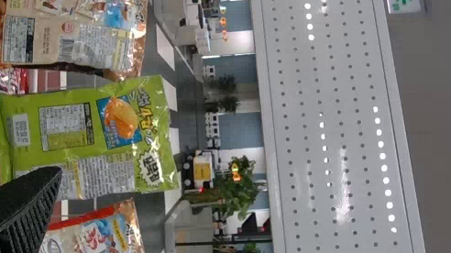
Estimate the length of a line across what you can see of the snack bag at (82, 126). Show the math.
True size ≈ 14.5 cm
Opposite edges: (78, 88), (91, 197)
Size in pixels = √((91 − 78)² + (197 − 88)²) = 110 px
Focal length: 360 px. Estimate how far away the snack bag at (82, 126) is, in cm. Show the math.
Depth = focal length × true size ÷ size in pixels = 360 × 14.5 ÷ 110 = 47.5 cm
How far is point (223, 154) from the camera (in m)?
7.91
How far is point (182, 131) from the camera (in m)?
7.25
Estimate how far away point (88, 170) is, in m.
0.48
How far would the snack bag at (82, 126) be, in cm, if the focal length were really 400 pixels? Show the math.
Depth = focal length × true size ÷ size in pixels = 400 × 14.5 ÷ 110 = 52.7 cm
